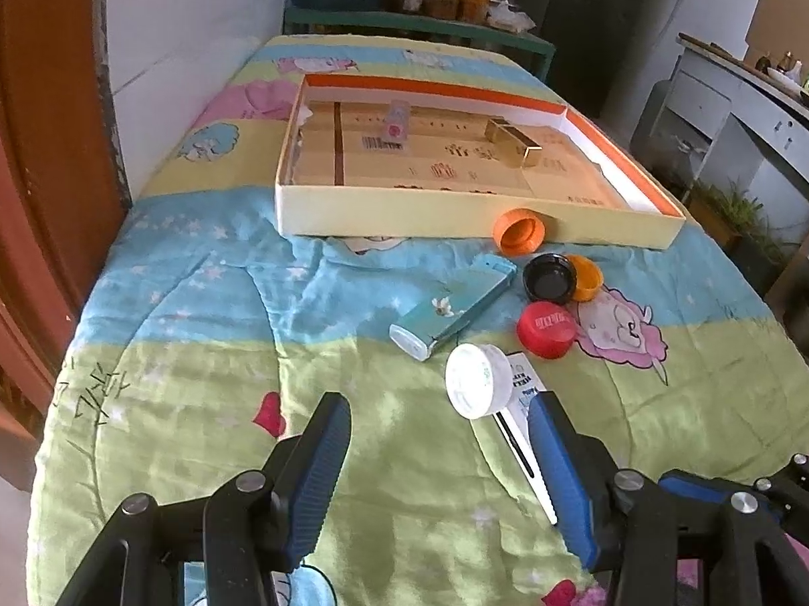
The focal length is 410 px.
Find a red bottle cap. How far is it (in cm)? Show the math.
Position in the image: (547, 333)
Endpoints: (521, 314), (571, 344)
Size in pixels = sqrt((571 - 521)**2 + (344 - 314)**2) = 58 px
Real size ~ 2.9 cm
Depth = focal length * real size / size in pixels = 410 * 2.9 / 58 = 20.5 cm
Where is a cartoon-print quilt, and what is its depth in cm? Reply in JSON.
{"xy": [217, 327], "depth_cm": 16.8}
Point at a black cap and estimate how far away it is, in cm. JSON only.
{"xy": [547, 275], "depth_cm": 22.1}
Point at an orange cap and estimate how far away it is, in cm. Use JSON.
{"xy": [518, 233], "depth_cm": 24.9}
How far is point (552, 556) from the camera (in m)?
0.13
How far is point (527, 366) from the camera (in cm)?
17.9
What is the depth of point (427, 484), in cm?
14.2
